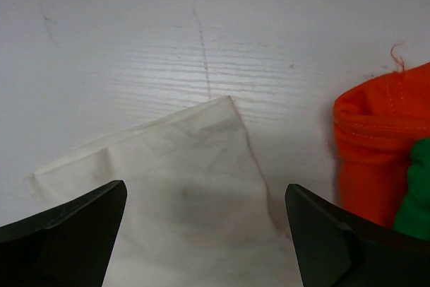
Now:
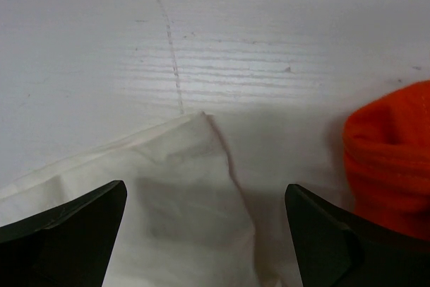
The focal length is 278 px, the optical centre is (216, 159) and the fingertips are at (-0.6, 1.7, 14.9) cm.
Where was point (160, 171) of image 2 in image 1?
[193, 142]
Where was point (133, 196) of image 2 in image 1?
[169, 163]
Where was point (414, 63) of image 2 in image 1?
[382, 64]
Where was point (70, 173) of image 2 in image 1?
[117, 146]
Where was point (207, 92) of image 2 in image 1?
[230, 82]
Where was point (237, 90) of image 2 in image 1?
[253, 81]
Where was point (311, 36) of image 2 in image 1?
[308, 42]
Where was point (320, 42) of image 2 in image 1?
[315, 47]
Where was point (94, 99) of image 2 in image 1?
[139, 86]
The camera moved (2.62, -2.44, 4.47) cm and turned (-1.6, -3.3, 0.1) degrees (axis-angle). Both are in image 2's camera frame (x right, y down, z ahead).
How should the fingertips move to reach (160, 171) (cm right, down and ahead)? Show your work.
Match in image 1: (193, 142)
Lens distortion: small
With the camera's turn undone = (193, 142) rotated by (1.6, 3.3, -0.1) degrees = (209, 134)
Parallax in x = 209 - 160 = 49 px
Pixels from centre = 209 - 216 = -7 px
Depth = (focal length * move right - pixels from centre * move ahead) / parallax = (278 * 2.62 - (-7) * 4.47) / 49 = (728.36 - (-31.29)) / 49 = 759.65 / 49 = 15.5 cm
Right of the camera = (x - centre x) * depth / focal length = (160 - 216) * 15.5 / 278 = -3.1 cm
Down from the camera = (y - centre y) * depth / focal length = (171 - 159) * 15.5 / 278 = 0.7 cm
Offset = (right, down, depth) - fingertips = (-3.1, 0.7, 15.5) - (-0.6, 1.7, 14.9) = (-2.5, -1.0, 0.6) cm
Between the fingers? maybe
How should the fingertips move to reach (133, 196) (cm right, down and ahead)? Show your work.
Match in image 1: (169, 163)
Lens distortion: small
With the camera's turn undone = (169, 163) rotated by (1.6, 3.3, -0.1) degrees = (185, 155)
Parallax in x = 185 - 133 = 52 px
Pixels from centre = 185 - 216 = -31 px
Depth = (focal length * move right - pixels from centre * move ahead) / parallax = (278 * 2.62 - (-31) * 4.47) / 52 = (728.36 - (-138.57)) / 52 = 866.93 / 52 = 16.7 cm
Right of the camera = (x - centre x) * depth / focal length = (133 - 216) * 16.7 / 278 = -5.0 cm
Down from the camera = (y - centre y) * depth / focal length = (196 - 159) * 16.7 / 278 = 2.2 cm
Offset = (right, down, depth) - fingertips = (-5.0, 2.2, 16.7) - (-0.6, 1.7, 14.9) = (-4.4, 0.5, 1.8) cm
Between the fingers? maybe
